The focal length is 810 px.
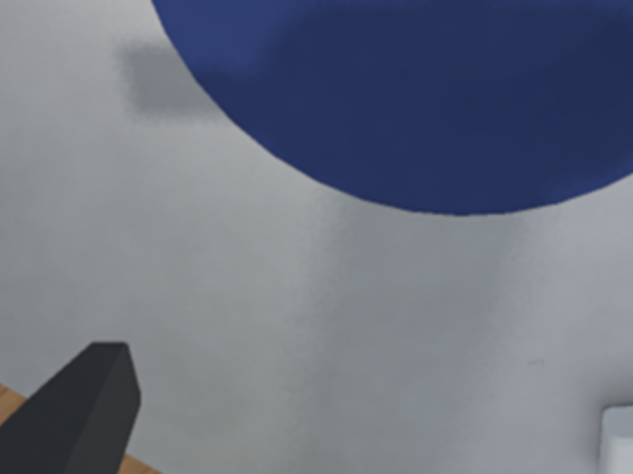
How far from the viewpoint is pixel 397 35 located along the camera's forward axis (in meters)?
0.211

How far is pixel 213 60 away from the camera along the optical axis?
207mm

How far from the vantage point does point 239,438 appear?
317 mm

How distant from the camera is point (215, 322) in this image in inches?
11.11

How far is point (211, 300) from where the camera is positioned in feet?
0.907

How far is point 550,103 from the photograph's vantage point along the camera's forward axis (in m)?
0.214

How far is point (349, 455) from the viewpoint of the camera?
320 millimetres

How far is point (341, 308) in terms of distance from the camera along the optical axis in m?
0.275

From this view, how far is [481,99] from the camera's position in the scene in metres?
0.218
